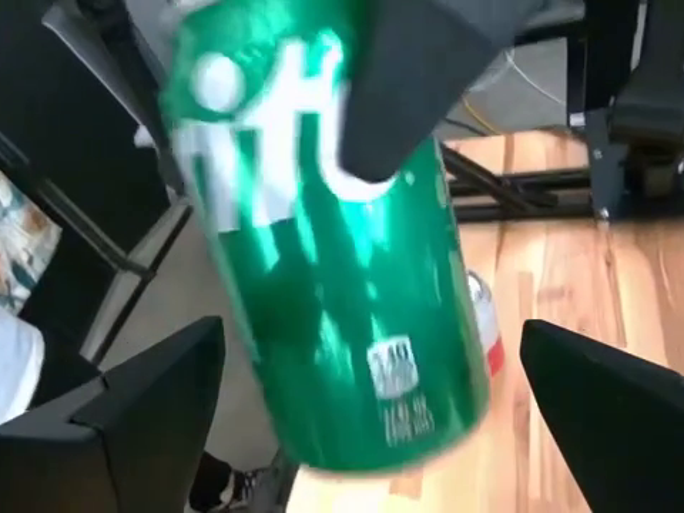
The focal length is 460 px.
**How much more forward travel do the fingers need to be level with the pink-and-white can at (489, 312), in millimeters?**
287 mm

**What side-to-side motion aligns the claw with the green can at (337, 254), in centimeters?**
1.2 cm left

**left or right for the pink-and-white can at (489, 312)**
right

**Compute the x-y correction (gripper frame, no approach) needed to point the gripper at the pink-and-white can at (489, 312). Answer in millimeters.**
126 mm right / 144 mm down

